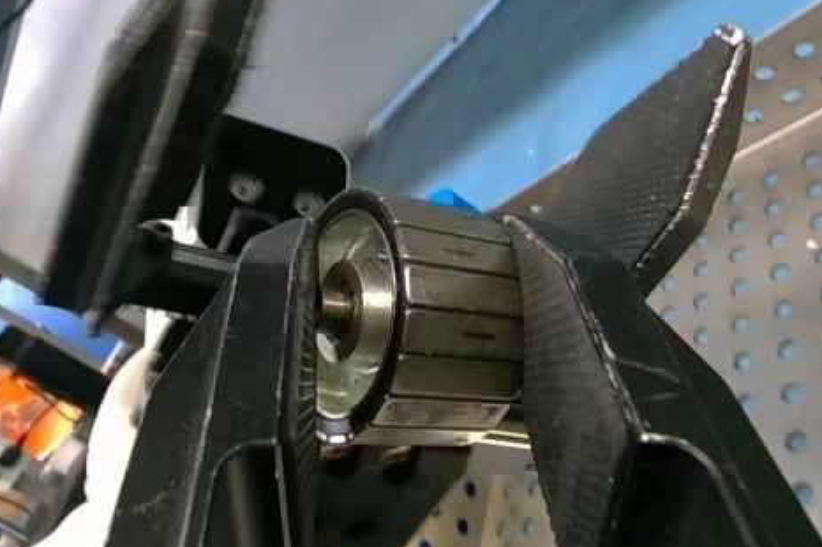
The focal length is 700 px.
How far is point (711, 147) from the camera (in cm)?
9.5
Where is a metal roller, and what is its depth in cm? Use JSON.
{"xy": [420, 344], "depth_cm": 8.5}
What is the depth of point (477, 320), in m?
0.09
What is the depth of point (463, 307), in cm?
8.7
